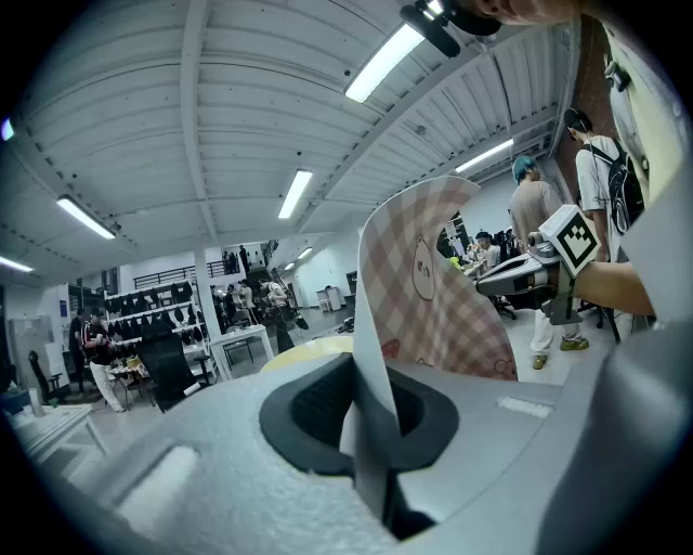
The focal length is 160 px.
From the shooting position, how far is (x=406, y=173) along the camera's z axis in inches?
116.29

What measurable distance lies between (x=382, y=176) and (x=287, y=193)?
74.83 inches

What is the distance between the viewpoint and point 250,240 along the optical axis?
3.620 meters

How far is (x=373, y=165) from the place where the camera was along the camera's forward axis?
2510 mm

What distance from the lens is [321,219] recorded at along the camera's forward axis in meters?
4.258

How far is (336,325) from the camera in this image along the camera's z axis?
4267 mm

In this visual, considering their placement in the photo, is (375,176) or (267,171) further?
(375,176)

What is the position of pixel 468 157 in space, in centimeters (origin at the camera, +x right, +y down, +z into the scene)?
(229.7, -222.4, 233.2)

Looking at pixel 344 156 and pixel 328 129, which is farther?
pixel 344 156

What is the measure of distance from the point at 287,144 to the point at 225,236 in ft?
9.067

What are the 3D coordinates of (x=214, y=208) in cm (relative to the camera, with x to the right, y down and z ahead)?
(-238.6, -114.8, 231.6)

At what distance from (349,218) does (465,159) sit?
3039 millimetres

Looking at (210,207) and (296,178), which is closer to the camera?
(296,178)

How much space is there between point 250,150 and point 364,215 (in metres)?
3.331

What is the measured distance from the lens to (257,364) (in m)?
2.615

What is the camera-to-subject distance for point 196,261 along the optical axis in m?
2.776

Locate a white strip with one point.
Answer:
(368, 401)

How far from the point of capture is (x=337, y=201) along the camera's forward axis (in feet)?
11.214
